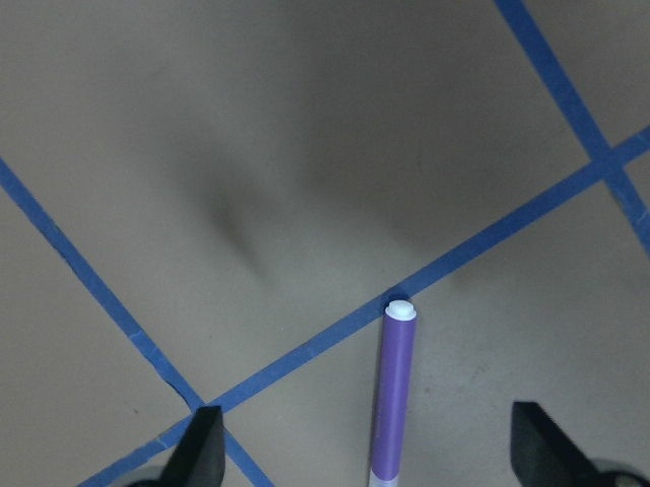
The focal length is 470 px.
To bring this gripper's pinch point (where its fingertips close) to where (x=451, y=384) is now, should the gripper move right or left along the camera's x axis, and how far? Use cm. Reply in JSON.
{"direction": "right", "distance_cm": 5.2}

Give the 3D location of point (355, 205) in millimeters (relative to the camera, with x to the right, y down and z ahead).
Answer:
(14, -19, 226)

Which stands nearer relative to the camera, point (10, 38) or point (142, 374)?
point (10, 38)

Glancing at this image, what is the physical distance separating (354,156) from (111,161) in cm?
11.7

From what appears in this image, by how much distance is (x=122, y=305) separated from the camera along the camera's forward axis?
0.806 feet

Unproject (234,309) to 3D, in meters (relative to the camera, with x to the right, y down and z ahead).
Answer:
(-0.048, 0.033, 0.243)

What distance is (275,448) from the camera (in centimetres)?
26.2

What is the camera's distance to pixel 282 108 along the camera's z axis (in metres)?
0.217

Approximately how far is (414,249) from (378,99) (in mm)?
72

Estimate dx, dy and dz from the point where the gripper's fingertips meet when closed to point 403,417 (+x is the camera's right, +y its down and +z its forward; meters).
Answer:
(0.027, 0.031, 0.083)

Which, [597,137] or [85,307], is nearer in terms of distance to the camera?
[597,137]

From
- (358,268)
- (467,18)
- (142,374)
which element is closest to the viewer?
(467,18)

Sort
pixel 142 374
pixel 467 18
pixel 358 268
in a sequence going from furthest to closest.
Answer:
pixel 142 374
pixel 358 268
pixel 467 18

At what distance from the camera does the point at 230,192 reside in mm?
228

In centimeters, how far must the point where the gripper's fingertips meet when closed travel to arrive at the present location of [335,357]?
8.7

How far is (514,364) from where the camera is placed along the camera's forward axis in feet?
0.795

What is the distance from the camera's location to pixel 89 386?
258mm

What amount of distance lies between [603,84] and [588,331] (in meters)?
0.118

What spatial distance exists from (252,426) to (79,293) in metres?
0.116

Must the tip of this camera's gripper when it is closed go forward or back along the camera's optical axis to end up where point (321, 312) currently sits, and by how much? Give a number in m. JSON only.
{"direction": "forward", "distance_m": 0.081}

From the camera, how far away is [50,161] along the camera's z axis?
22.8 centimetres

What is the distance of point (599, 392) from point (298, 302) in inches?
6.43

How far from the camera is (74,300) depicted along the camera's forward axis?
246 millimetres

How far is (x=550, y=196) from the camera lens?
0.220 meters

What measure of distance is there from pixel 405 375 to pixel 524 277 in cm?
7.6

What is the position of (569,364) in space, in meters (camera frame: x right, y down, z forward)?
(0.124, 0.061, 0.241)
